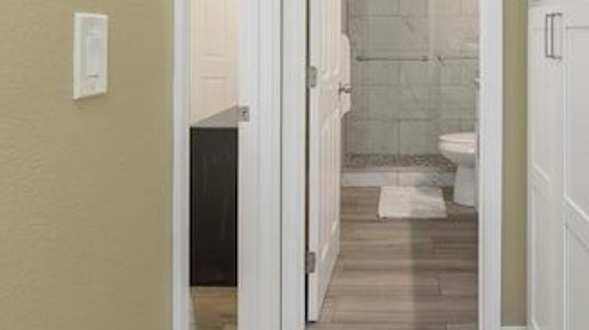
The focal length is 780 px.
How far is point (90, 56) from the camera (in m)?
1.171
